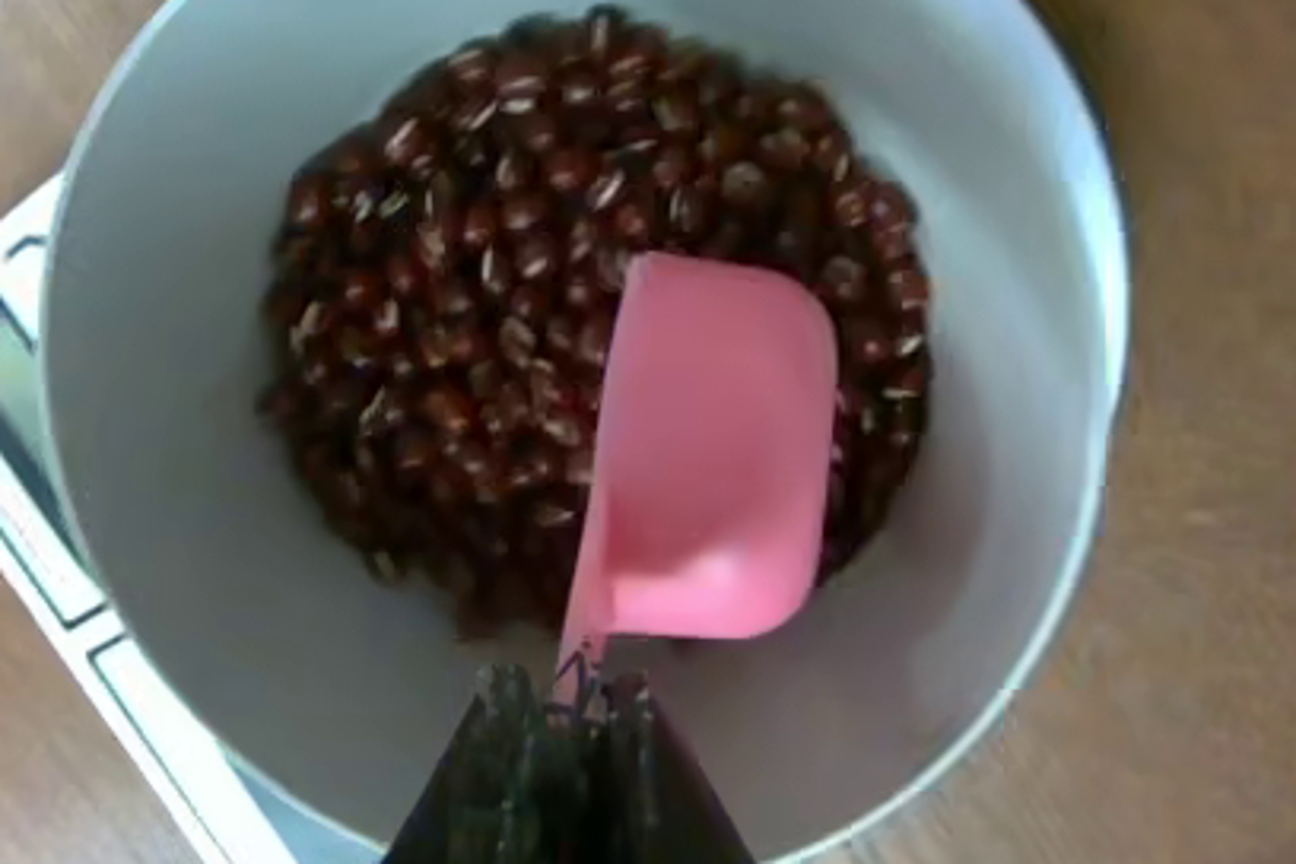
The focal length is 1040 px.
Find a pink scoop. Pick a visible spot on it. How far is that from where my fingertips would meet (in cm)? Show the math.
Where the fingertips would meet: pixel (586, 723), depth: about 9.5 cm
Pink scoop: pixel (719, 373), depth: about 12.1 cm
Ahead = object depth - fingertip depth = 12.1 - 9.5 = 2.6 cm
Right of the fingertips: about 1.6 cm
Down from the fingertips: about -3.1 cm
Distance = sqrt(ahead^2 + right^2 + down^2) = sqrt(2.6^2 + 1.6^2 + (-3.1)^2) = 4.4 cm
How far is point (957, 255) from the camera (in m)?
0.13
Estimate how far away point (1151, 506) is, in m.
0.19
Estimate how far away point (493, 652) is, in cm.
15.9
